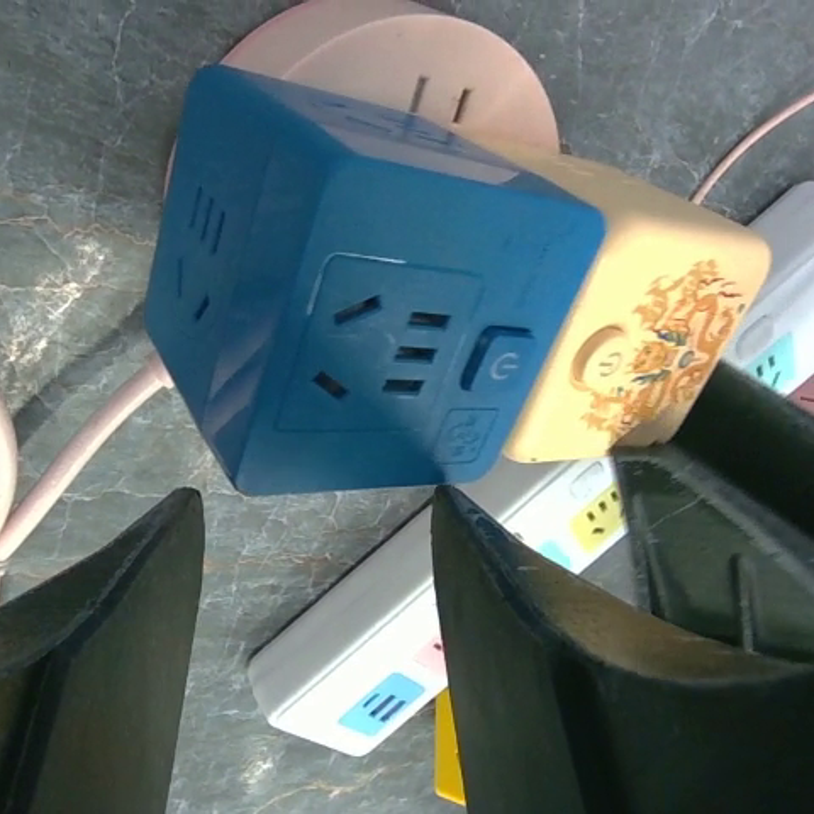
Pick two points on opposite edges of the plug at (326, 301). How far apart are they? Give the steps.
Real span ≈ 7.7 cm
Opposite edges: (155, 260), (544, 355)
Span in pixels = √((544 - 155)² + (355 - 260)²) = 400 px
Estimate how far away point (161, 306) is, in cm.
14.6
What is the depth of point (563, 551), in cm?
30.9
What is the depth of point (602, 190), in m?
0.141
